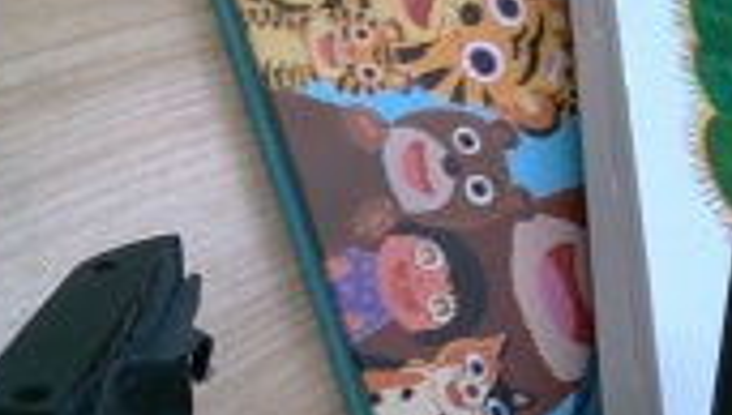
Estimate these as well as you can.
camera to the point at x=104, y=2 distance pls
Around 17.6 cm.

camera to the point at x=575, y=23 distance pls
Around 18.6 cm.

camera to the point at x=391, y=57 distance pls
Around 17.4 cm.

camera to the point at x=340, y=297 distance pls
Around 15.0 cm.

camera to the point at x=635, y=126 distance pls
Around 16.5 cm.

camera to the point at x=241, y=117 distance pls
Around 17.7 cm.

